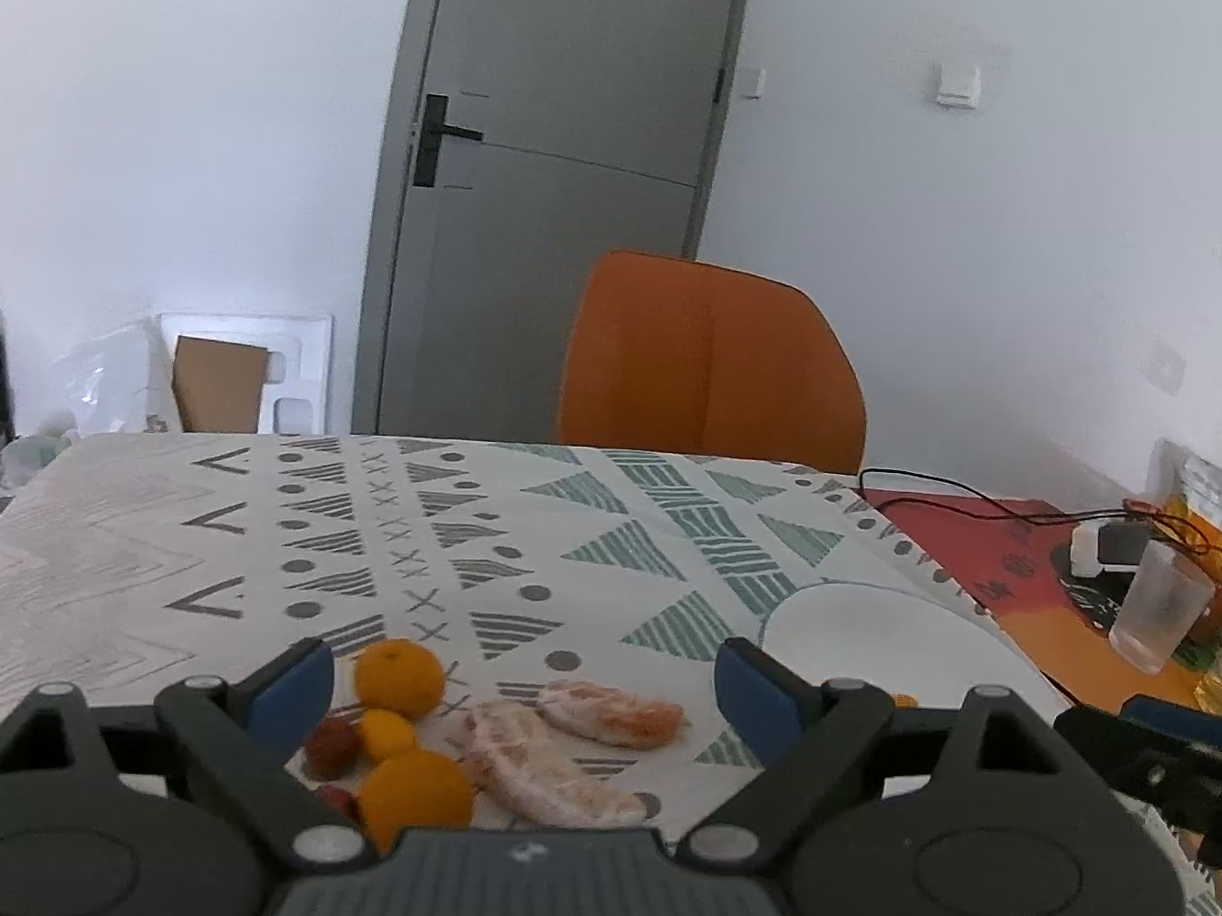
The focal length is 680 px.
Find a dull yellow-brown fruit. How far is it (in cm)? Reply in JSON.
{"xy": [396, 673], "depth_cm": 27.0}
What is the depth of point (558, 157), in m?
1.595
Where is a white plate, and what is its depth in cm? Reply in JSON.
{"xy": [894, 641], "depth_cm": 36.4}
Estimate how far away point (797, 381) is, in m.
0.903
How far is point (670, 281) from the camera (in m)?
0.856
